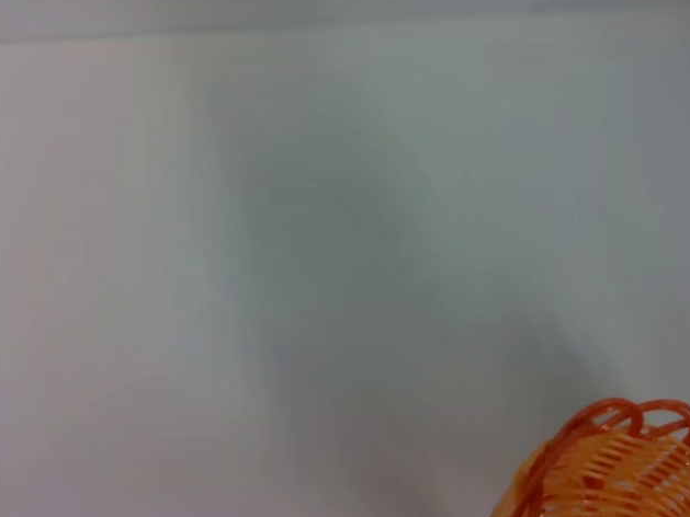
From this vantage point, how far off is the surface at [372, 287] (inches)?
13.2 inches.
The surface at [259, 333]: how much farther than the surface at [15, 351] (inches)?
1.7 inches.
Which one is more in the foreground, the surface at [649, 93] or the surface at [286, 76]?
The surface at [286, 76].
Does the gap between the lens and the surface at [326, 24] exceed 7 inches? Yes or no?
Yes.
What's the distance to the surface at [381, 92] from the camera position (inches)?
15.4 inches.
